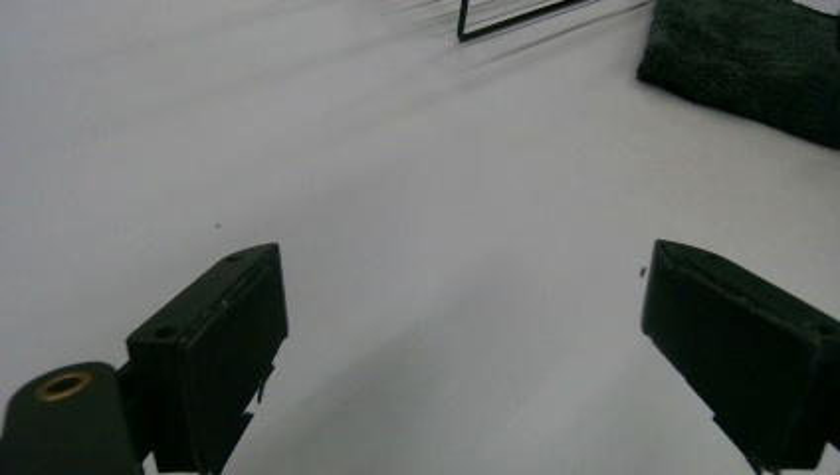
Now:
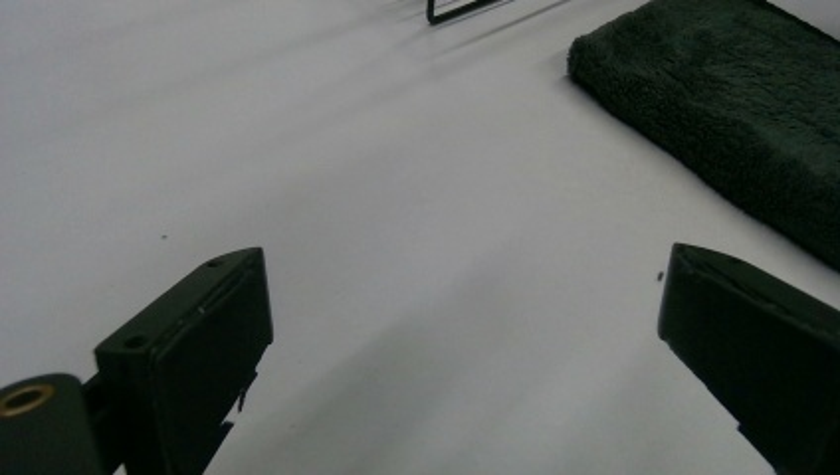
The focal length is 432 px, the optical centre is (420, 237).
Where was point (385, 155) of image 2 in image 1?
[422, 159]
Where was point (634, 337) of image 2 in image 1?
hidden
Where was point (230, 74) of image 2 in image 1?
[273, 81]
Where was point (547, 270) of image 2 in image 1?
[581, 268]
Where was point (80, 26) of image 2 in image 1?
[131, 35]
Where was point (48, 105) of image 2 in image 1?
[103, 105]
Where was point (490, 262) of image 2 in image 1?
[526, 259]
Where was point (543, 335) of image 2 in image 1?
[580, 328]
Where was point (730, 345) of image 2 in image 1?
on the gripper
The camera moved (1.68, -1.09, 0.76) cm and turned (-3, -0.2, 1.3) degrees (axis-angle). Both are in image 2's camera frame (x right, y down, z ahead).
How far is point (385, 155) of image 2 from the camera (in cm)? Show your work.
Match in image 1: (422, 159)
Lens distortion: small
Without the rotation = (422, 159) rotated by (3, 0.2, -1.3) degrees = (421, 135)
Parallax in x = 421 - 385 = 36 px
Pixels from centre = 421 - 420 = 1 px
Depth = (focal length · move right - pixels from centre · move ahead) / parallax = (432 · 1.68 - 1 · 0.76) / 36 = (725.76 - 0.76) / 36 = 725 / 36 = 20.1 cm
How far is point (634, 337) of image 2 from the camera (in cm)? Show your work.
Match in image 1: hidden, so can't triangulate
Estimated depth ≈ 15.4 cm
